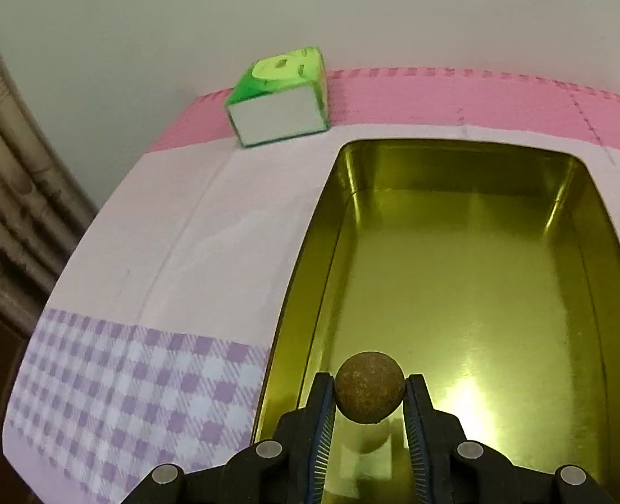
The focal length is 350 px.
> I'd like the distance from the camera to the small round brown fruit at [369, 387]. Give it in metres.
Around 0.103 metres.
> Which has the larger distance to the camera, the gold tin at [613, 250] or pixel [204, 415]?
That would be pixel [204, 415].
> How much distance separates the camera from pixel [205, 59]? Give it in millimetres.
That's 483 millimetres.
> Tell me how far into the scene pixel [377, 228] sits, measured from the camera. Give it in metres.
About 0.241 metres.
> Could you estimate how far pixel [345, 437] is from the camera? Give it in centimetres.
15.9 centimetres from the camera.
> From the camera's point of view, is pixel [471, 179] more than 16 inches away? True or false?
False.
